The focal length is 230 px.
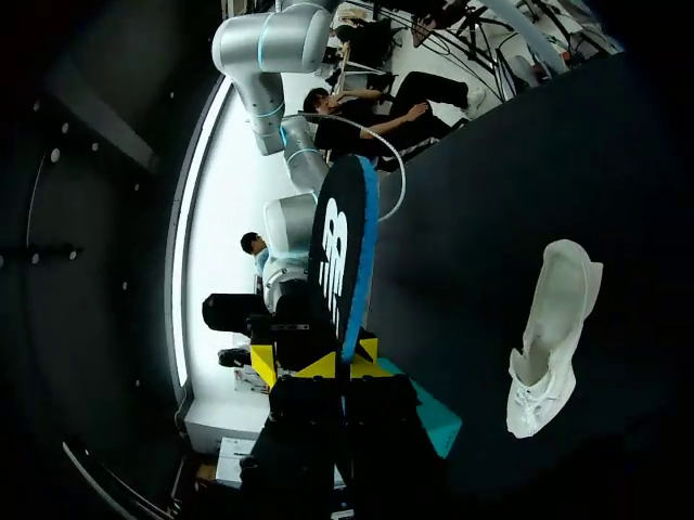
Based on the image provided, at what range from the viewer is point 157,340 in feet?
7.410

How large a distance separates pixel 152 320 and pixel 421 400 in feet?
10.973

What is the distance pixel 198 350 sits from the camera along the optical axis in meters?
2.767

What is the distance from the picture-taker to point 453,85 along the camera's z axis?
1.040 metres

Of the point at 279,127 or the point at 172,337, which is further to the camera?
the point at 172,337

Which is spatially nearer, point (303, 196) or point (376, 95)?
point (303, 196)

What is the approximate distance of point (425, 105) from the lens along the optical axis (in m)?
1.120

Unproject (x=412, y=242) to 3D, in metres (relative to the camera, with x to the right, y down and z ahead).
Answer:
(0.203, -0.070, 0.666)

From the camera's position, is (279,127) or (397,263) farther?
(397,263)

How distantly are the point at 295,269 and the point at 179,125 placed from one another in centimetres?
357.0

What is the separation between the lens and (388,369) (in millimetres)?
634

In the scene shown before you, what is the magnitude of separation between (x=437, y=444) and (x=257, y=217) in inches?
122.36

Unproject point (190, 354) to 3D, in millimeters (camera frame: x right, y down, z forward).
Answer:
(-2368, 1371, 2730)

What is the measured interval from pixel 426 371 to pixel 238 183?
3.220m

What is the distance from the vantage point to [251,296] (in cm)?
210.6

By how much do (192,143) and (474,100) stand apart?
130.41 inches

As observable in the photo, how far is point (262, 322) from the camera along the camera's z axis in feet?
0.797

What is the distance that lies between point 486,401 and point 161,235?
3.378m

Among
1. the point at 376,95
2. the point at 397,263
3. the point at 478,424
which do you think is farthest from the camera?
the point at 376,95

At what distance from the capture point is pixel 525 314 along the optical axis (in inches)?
11.33

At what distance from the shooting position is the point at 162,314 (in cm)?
230.6

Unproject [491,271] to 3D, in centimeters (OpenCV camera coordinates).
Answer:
(28.1, 1.2, 37.5)

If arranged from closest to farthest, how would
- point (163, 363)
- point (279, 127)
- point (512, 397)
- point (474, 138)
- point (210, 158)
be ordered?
point (512, 397), point (474, 138), point (279, 127), point (163, 363), point (210, 158)
